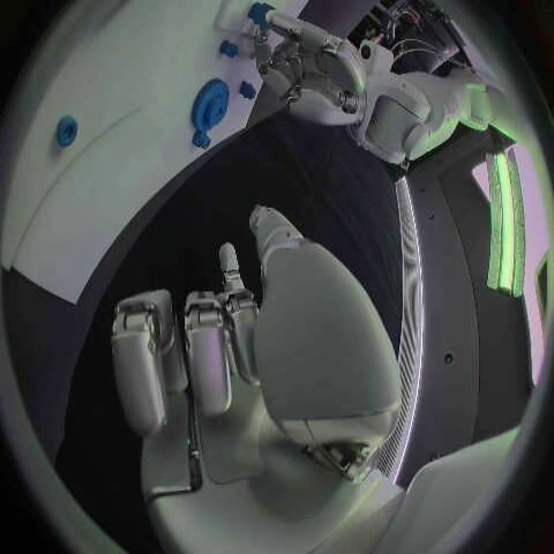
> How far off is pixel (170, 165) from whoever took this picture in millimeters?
160
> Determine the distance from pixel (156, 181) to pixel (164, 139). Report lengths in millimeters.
49
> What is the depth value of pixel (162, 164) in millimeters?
144
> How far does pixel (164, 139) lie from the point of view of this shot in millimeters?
121
